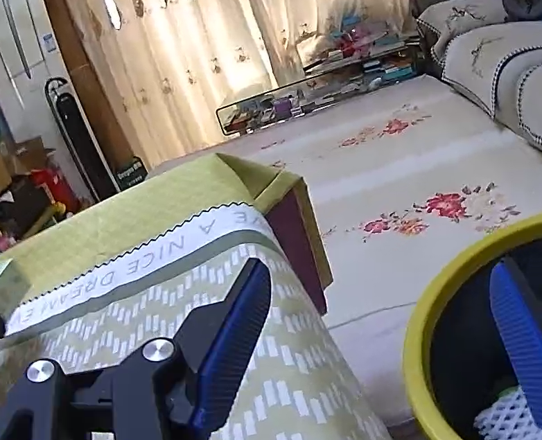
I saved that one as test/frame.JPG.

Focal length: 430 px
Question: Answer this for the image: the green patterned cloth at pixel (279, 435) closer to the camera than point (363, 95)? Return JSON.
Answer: {"answer": true}

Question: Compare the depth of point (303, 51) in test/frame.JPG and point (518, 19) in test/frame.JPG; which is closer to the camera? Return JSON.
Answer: {"answer": "point (518, 19) in test/frame.JPG"}

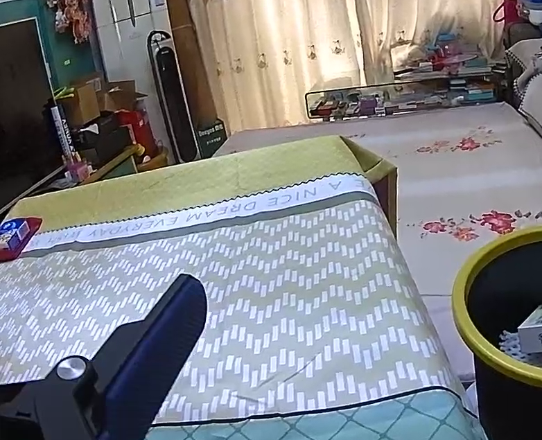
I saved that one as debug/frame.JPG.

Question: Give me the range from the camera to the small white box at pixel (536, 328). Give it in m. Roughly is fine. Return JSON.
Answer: {"answer_m": 0.4}

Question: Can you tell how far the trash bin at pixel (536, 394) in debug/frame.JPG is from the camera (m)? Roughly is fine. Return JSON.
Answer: {"answer_m": 0.3}

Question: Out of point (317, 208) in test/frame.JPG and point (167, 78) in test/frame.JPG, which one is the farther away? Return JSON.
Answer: {"answer": "point (167, 78) in test/frame.JPG"}

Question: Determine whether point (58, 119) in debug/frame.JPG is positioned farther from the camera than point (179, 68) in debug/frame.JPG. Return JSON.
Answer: {"answer": false}

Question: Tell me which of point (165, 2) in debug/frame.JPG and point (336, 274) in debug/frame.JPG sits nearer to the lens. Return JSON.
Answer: {"answer": "point (336, 274) in debug/frame.JPG"}

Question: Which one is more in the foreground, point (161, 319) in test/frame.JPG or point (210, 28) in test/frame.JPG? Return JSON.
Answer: {"answer": "point (161, 319) in test/frame.JPG"}

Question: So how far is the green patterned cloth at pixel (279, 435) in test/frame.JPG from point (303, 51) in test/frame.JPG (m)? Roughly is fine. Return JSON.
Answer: {"answer_m": 2.8}

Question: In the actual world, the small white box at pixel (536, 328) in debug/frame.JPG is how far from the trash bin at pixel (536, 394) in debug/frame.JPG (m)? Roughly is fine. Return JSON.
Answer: {"answer_m": 0.1}

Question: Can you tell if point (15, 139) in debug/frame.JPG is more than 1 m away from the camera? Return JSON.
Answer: {"answer": true}

